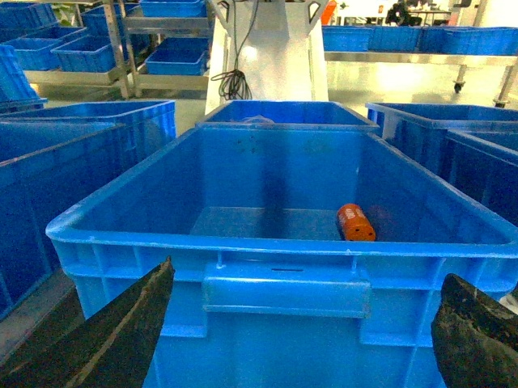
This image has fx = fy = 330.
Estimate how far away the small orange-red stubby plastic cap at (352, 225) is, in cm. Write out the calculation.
True span ≈ 4.2 cm
Edge pixels: (343, 231), (366, 219)
Span in pixels = √((366 - 343)² + (231 - 219)²) = 26 px
Depth = focal length × true span / span in pixels = 330 × 4.2 / 26 = 53.3 cm
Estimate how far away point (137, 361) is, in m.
0.082
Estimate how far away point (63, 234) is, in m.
0.207
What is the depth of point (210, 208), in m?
0.634
